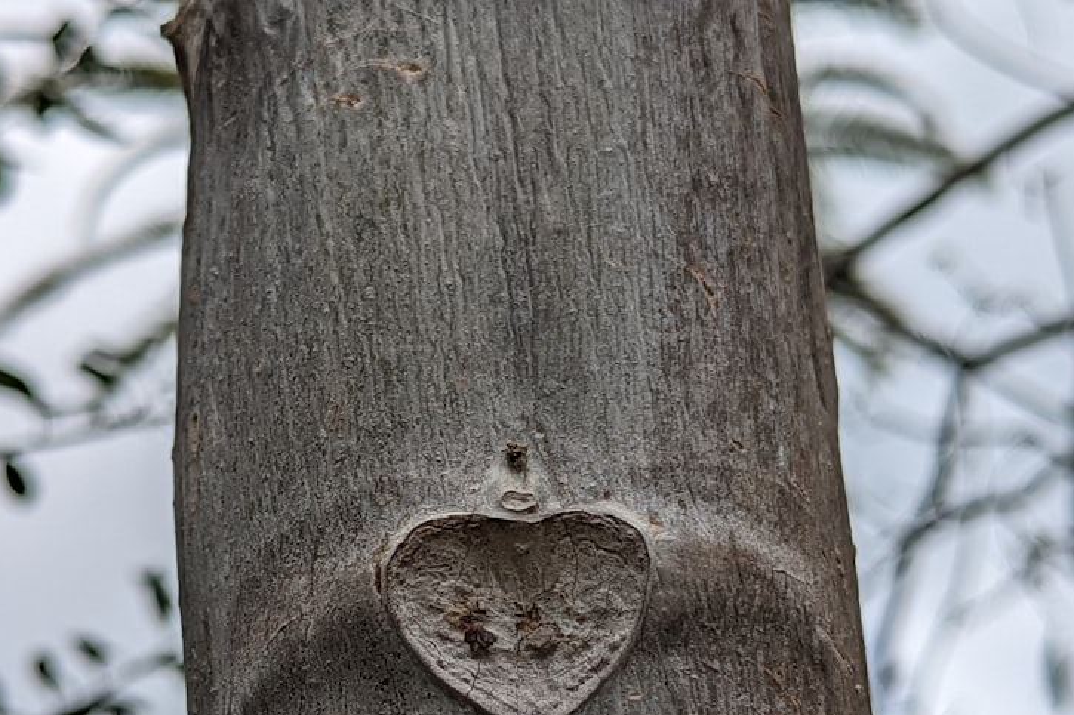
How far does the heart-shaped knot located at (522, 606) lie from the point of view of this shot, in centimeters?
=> It's 43.3 centimeters away.
